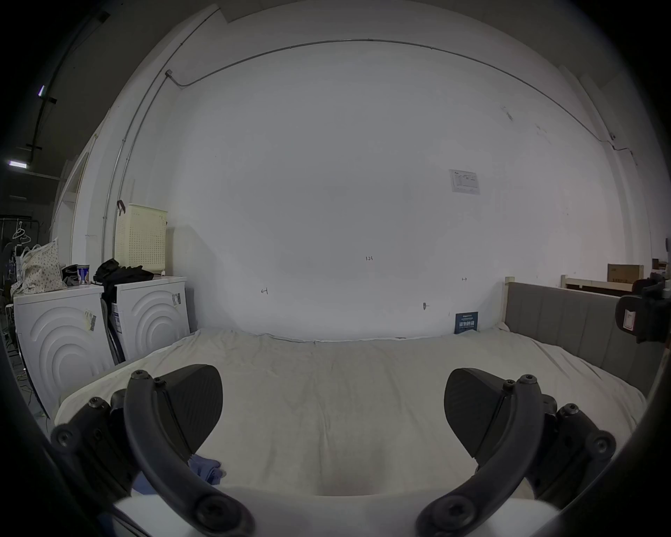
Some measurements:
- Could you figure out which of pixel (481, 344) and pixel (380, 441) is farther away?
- Pixel (481, 344), I'd say.
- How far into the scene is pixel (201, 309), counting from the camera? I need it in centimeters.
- About 126.0cm from the camera.
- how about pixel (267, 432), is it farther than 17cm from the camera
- yes
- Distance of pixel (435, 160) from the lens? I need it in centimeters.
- Maybe 107.5cm.
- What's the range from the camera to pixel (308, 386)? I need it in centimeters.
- 61.2cm.
